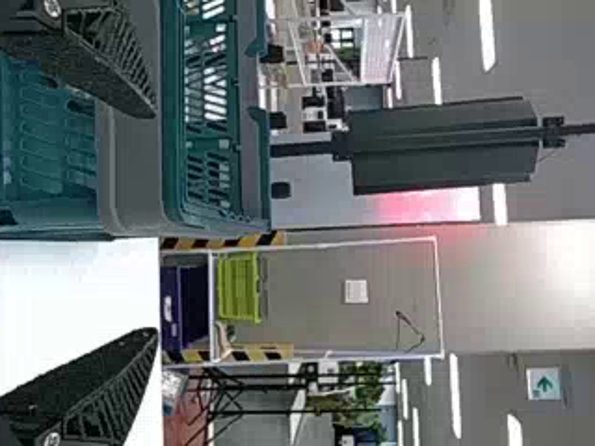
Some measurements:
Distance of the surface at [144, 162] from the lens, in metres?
Looks like 0.281 m.
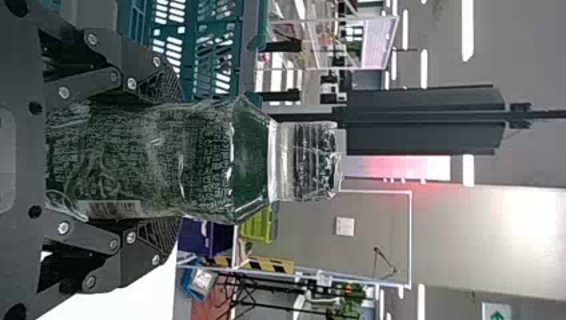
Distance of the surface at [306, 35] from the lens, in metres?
Looks like 1.967 m.
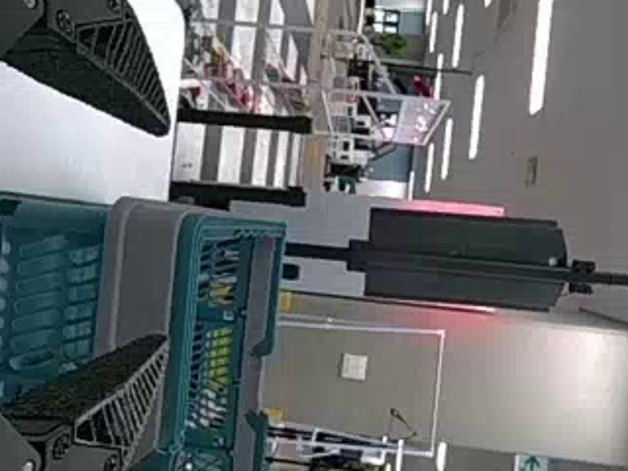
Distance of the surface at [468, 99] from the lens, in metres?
Looks like 5.918 m.
